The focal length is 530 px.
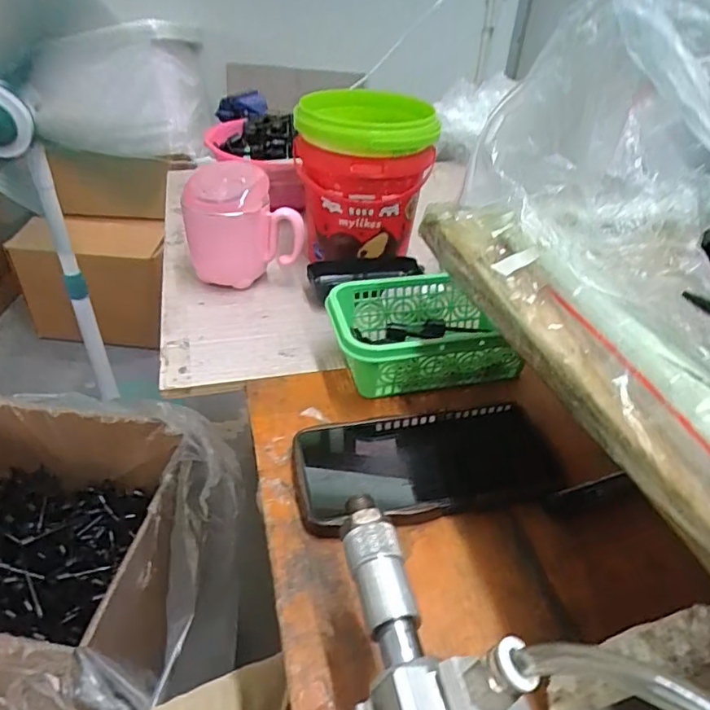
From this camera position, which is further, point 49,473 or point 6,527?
point 49,473

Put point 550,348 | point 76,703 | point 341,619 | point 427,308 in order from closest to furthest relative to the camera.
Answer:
1. point 550,348
2. point 341,619
3. point 427,308
4. point 76,703

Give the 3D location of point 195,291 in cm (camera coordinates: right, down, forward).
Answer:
(-15.4, -6.2, 51.5)

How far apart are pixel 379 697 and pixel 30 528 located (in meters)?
0.742

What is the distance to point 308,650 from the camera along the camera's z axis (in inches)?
10.20

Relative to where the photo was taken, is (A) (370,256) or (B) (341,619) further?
(A) (370,256)

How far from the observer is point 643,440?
7.42 inches

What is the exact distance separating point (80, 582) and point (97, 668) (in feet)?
0.804

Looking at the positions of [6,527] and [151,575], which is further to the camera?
[6,527]

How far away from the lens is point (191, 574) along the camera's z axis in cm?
56.2

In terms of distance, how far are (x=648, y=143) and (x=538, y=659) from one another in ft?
1.057

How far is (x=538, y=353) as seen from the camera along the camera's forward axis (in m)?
0.244

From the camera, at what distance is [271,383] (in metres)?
0.415

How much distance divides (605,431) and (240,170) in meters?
0.395

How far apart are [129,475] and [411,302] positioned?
570mm

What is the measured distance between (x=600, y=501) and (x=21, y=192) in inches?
76.35

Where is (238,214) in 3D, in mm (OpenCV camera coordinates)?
(-100, -122, 462)

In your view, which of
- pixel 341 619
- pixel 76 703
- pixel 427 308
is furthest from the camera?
pixel 76 703

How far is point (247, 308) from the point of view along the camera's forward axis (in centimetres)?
49.1

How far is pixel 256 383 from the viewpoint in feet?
1.360

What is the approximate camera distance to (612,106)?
266 mm

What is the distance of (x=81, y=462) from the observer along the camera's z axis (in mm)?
799

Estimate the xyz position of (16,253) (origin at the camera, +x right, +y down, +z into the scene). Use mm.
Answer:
(-890, -267, 1405)
